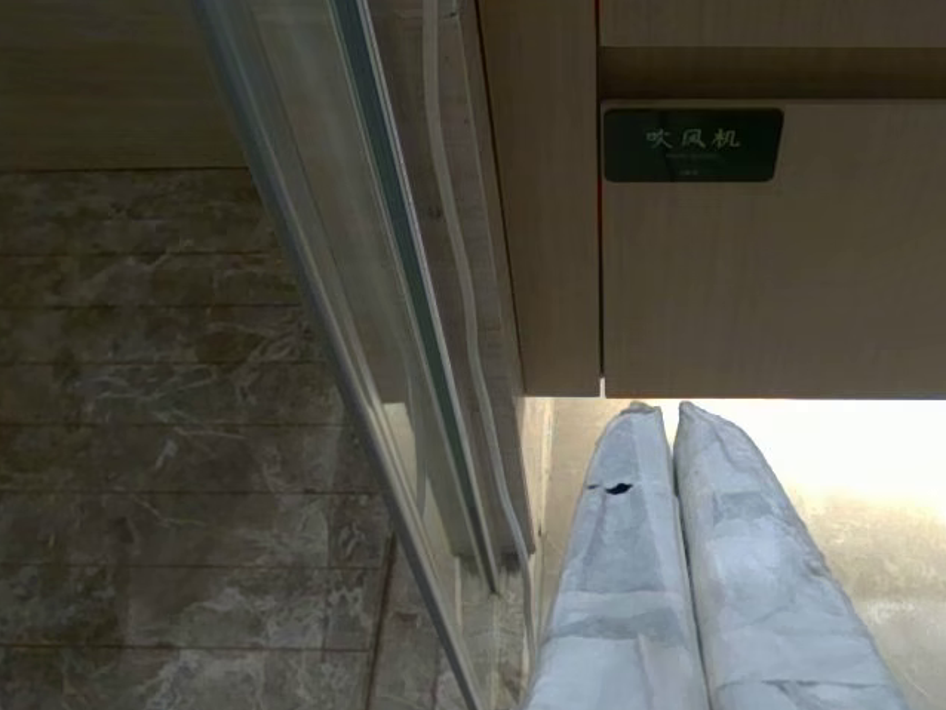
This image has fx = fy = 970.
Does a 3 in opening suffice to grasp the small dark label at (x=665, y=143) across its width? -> Yes
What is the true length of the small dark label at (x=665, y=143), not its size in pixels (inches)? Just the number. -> 3.7
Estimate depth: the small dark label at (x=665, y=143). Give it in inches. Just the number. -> 20.2
